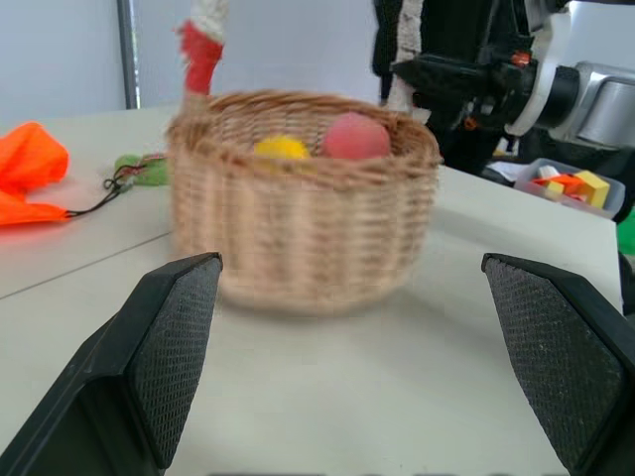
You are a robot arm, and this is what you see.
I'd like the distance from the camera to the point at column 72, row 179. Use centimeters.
43.4
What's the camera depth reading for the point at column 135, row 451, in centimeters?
6.3
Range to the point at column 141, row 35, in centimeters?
91.0
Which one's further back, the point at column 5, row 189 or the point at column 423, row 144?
point at column 5, row 189
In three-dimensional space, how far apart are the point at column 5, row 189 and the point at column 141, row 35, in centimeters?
71.2
